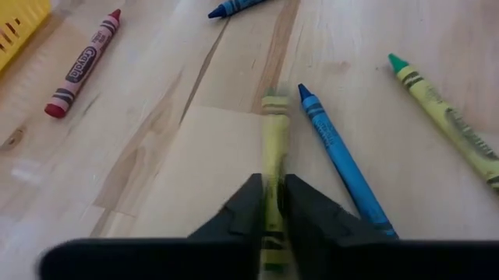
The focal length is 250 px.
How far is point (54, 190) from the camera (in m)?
0.110
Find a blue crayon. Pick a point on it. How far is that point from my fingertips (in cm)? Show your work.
Where the fingertips would meet: pixel (275, 186), depth ≈ 11.0 cm
Blue crayon: pixel (342, 162), depth ≈ 10.3 cm
Ahead = object depth - fingertip depth = 10.3 - 11.0 = -0.7 cm
Right of the fingertips ≈ 2.7 cm
Down from the fingertips ≈ -1.1 cm
Distance = √(ahead² + right² + down²) = √((-0.7)² + 2.7² + (-1.1)²) = 3.0 cm
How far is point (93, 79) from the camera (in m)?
0.141
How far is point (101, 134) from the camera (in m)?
0.123
